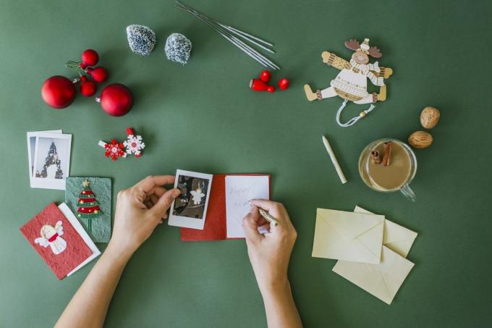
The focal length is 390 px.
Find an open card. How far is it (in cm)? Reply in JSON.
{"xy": [229, 206], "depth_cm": 60.6}
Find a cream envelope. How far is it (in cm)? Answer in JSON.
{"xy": [378, 274], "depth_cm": 60.3}
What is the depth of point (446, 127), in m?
0.612
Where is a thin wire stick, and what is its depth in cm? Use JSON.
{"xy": [236, 42], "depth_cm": 60.7}
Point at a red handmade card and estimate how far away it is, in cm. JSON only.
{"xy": [213, 214], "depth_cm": 60.7}
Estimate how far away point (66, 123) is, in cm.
61.0
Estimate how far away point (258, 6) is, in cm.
61.0
